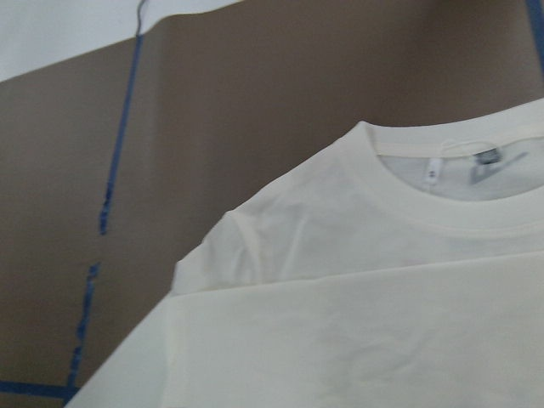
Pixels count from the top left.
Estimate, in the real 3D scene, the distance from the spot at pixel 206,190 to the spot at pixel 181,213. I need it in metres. approximately 0.031 m
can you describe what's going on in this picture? a white t-shirt is lying on a brown surface, with its neckline toward the right and part of the fabric folded over the front. strips of blue tape mark lines on the surface, and there's something white in the top left corner.
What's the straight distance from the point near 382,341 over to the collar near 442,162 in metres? approximately 0.134 m
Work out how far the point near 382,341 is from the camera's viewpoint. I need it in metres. approximately 0.262 m
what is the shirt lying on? a brown surface
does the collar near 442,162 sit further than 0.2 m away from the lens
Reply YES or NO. YES
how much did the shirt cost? can't tell from the photo
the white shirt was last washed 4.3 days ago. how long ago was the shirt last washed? it was last washed 4.3 days ago.
